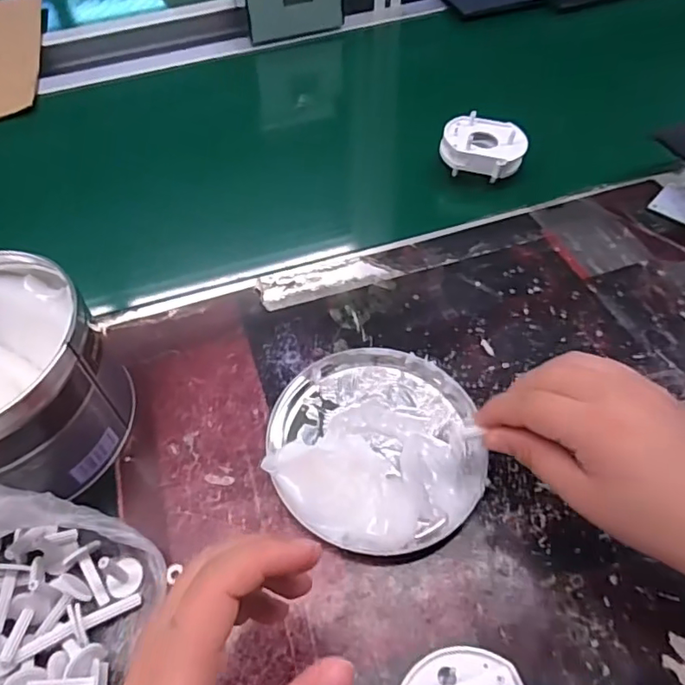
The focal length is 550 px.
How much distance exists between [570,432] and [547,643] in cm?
10.8

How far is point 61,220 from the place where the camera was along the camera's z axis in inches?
30.08

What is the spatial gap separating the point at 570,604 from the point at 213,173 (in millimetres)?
760

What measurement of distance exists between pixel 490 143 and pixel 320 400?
0.954 feet

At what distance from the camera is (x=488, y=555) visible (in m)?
0.312

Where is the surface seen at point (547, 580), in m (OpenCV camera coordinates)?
(0.105, 0.123, 0.305)

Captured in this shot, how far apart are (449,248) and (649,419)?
229 millimetres

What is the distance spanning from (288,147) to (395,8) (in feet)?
0.861

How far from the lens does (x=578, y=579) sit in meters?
0.306

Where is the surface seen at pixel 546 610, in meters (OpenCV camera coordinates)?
(0.101, 0.134, 0.297)

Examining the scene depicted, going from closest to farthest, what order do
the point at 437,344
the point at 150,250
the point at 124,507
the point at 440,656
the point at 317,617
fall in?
the point at 440,656 < the point at 317,617 < the point at 124,507 < the point at 437,344 < the point at 150,250

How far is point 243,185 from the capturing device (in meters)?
0.901

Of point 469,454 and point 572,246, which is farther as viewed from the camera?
point 572,246

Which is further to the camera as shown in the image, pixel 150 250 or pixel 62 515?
pixel 150 250

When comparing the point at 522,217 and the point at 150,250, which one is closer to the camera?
the point at 522,217

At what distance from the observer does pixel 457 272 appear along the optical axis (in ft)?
1.421

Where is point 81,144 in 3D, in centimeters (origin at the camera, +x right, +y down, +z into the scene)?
(-36.0, -27.3, 70.9)

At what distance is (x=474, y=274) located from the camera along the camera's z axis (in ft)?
1.415

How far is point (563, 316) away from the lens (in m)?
0.406

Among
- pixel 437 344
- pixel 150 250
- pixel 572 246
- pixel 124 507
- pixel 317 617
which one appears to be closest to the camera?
pixel 317 617

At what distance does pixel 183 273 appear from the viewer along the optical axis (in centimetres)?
96.7

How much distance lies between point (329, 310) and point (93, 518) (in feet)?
0.693

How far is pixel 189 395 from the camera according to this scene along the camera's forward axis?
371 millimetres
